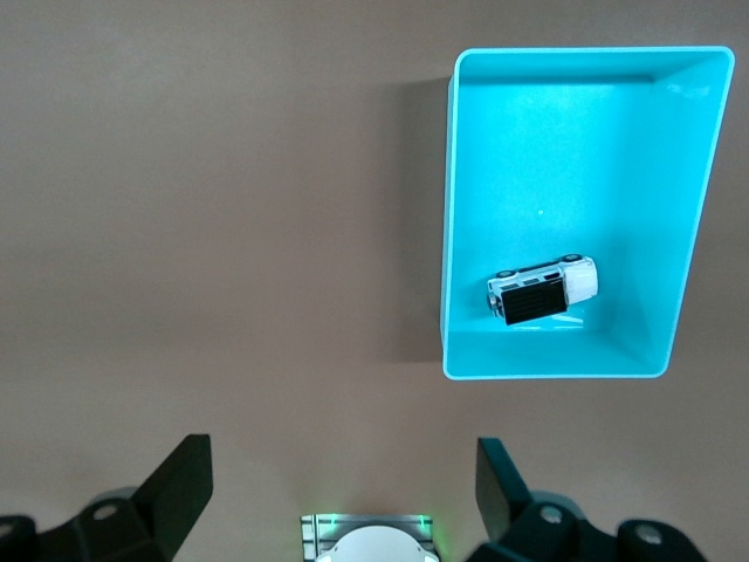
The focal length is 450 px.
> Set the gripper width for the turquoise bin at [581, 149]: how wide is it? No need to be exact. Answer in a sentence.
The breadth of the turquoise bin at [581, 149] is about 244 millimetres.
